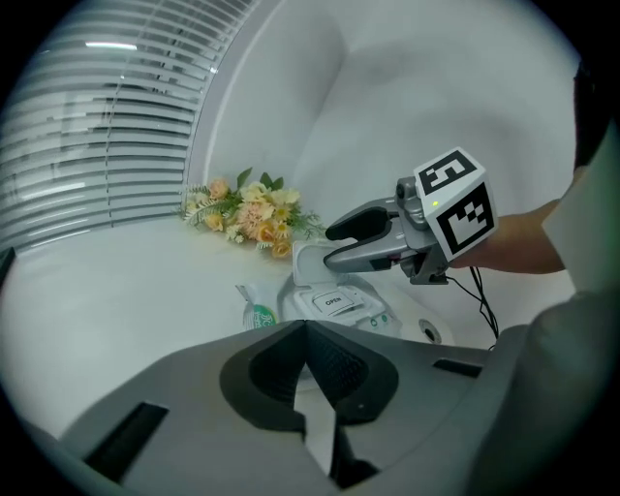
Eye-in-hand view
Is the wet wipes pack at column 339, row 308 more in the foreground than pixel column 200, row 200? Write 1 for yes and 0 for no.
1

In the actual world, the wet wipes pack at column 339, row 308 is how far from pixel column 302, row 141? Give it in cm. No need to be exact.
Close to 47cm.

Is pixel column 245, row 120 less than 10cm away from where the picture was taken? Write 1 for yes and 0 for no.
0

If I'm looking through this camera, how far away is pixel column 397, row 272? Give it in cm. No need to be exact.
Looks like 36cm.

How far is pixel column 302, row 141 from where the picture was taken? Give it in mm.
Around 397mm.

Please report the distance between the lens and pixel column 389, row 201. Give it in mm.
About 186mm from the camera.

